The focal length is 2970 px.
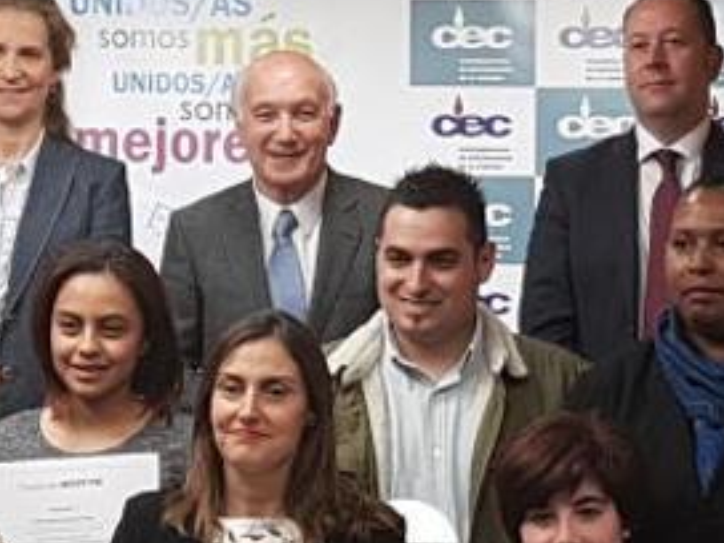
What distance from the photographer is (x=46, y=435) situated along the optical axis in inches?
184

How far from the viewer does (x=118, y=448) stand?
464cm

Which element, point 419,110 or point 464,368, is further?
point 419,110

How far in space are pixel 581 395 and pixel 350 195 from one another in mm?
878

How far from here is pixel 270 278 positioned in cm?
538

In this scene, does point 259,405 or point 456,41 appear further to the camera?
point 456,41

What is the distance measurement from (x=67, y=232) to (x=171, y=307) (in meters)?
0.54

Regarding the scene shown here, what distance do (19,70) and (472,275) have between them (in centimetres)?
110

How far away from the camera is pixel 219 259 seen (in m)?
5.38

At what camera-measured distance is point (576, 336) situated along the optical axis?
5566 millimetres

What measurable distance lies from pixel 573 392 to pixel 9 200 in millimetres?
1241

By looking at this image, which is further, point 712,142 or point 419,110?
point 419,110

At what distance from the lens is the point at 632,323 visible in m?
5.50

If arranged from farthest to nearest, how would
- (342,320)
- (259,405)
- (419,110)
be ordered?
1. (419,110)
2. (342,320)
3. (259,405)

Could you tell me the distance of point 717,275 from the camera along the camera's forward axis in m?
4.60

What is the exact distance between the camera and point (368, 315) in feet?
17.4

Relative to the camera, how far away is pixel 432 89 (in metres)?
8.22

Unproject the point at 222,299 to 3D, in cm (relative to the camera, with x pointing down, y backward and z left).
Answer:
(5, -535, 25)

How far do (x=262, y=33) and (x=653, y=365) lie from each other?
3.71 meters

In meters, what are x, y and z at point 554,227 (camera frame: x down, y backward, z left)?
(-0.08, -5.60, -0.36)

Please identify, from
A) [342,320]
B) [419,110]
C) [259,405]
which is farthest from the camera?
[419,110]

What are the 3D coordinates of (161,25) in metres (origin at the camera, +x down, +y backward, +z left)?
(-0.69, -8.26, 0.56)

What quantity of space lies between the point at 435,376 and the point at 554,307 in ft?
2.58
